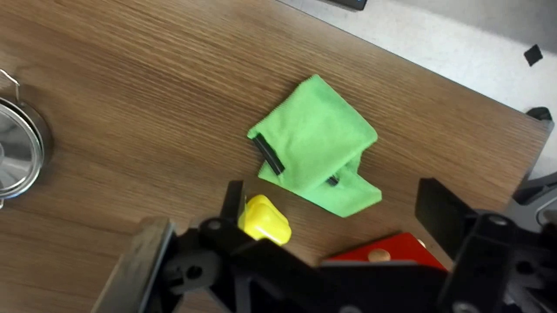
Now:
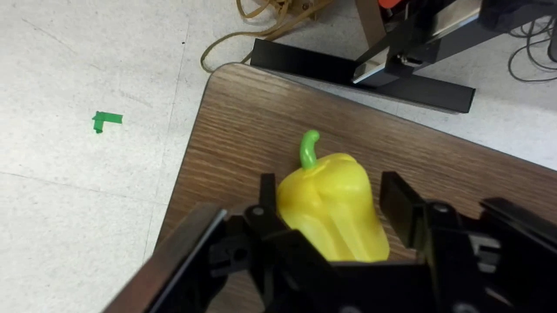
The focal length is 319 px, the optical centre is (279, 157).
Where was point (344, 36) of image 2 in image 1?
out of view
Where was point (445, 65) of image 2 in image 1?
out of view
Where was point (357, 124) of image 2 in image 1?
out of view
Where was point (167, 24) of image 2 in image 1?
out of view
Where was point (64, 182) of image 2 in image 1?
out of view
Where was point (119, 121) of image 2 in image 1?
out of view
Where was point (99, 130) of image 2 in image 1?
out of view
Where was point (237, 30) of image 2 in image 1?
out of view
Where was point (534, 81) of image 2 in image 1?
out of view
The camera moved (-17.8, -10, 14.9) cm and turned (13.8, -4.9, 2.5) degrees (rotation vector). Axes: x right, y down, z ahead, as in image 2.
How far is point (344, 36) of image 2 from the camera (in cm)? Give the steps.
In image 1: out of view, so can't triangulate
Estimated depth ≈ 83.7 cm
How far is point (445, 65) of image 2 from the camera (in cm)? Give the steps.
In image 1: out of view, so can't triangulate
Estimated depth ≈ 87.4 cm
